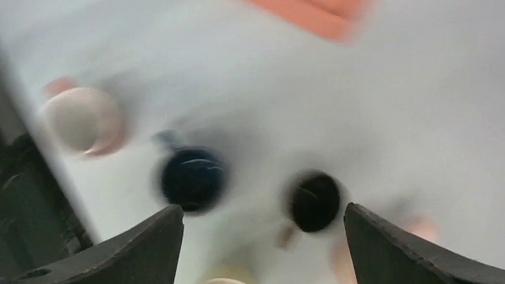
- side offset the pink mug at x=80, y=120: 19.1 cm left
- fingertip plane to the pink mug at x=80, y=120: 17.7 cm
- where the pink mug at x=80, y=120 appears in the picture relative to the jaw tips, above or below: above
